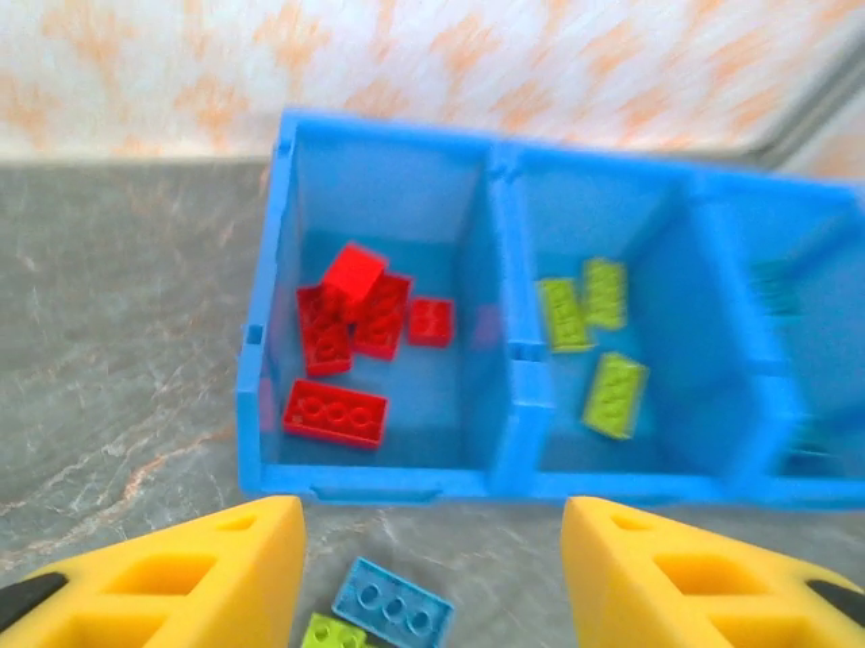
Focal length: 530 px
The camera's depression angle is 59 deg.
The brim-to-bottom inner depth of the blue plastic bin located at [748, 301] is 109 millimetres.
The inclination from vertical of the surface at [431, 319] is 85 deg.
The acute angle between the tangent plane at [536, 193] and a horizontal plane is 87 deg.
